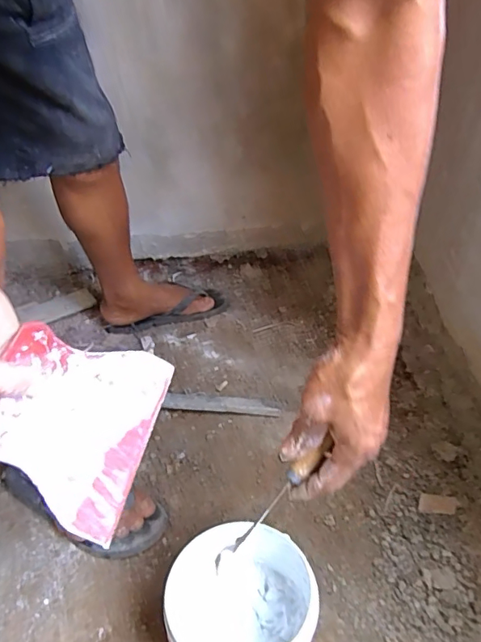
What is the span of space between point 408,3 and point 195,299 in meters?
0.86

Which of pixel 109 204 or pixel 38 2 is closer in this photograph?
pixel 38 2

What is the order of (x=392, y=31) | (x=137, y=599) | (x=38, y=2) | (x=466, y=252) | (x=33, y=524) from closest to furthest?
(x=392, y=31), (x=38, y=2), (x=137, y=599), (x=33, y=524), (x=466, y=252)

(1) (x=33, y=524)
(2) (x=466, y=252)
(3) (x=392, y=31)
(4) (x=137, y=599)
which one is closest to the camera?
(3) (x=392, y=31)

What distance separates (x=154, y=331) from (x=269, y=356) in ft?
0.87

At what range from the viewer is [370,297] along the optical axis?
367 mm

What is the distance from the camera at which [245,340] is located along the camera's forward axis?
3.512 feet

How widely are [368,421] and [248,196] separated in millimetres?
862

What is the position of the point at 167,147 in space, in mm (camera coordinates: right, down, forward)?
(-149, -354, 1064)

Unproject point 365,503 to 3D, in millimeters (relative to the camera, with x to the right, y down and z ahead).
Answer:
(191, 278, 739)

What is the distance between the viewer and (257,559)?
0.58 metres

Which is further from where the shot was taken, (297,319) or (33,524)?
(297,319)

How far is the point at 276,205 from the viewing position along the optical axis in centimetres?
118.0

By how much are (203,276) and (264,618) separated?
0.85 m

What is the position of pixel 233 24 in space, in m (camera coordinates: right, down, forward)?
(-0.012, -0.529, 0.945)

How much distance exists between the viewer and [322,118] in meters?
0.34

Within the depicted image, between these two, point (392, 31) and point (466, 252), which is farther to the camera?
point (466, 252)

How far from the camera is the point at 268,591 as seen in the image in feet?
1.86

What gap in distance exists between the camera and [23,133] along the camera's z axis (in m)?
0.67

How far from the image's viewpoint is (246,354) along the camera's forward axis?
3.369ft

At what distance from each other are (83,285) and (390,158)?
3.381 ft

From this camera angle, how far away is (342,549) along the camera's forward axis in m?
0.68

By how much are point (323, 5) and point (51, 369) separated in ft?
1.07
